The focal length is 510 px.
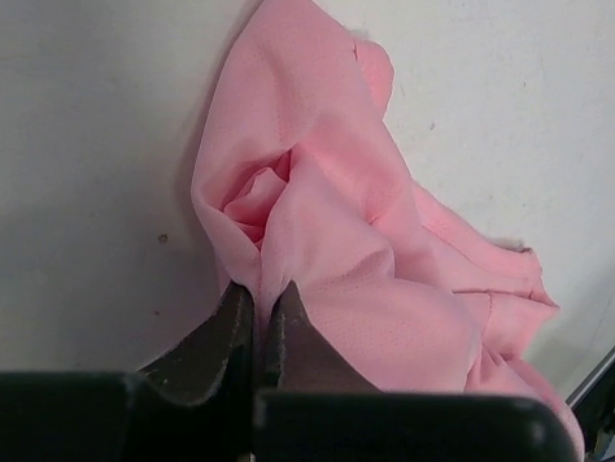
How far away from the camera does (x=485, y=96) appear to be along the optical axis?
0.231m

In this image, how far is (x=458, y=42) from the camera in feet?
0.681

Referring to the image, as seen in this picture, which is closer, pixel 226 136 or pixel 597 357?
pixel 226 136

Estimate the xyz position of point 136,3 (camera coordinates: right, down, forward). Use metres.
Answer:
(-0.041, -0.055, 0.121)

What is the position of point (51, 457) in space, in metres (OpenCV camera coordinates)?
(-0.016, 0.014, 0.030)

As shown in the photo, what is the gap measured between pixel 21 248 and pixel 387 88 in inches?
4.90

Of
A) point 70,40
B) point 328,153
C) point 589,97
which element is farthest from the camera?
point 589,97

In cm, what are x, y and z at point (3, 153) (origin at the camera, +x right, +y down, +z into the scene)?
(-6.8, -1.7, 11.1)

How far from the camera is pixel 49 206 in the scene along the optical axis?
121 mm

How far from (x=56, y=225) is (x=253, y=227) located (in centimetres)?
5.2

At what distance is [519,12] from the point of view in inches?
9.07

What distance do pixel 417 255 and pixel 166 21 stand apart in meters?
0.131

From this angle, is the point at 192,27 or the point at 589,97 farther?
the point at 589,97

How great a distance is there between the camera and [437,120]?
21.3cm

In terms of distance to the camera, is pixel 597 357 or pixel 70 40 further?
pixel 597 357

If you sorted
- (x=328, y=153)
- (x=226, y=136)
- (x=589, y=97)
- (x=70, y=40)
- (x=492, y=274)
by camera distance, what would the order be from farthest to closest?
(x=589, y=97), (x=492, y=274), (x=328, y=153), (x=226, y=136), (x=70, y=40)

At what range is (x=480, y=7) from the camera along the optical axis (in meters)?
0.211

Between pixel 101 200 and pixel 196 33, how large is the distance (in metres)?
0.051

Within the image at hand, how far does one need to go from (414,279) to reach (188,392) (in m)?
0.155

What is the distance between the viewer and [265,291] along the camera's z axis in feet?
0.427

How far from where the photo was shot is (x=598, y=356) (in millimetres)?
470

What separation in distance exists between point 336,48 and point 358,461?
0.140 m

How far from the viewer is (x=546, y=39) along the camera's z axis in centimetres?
25.3
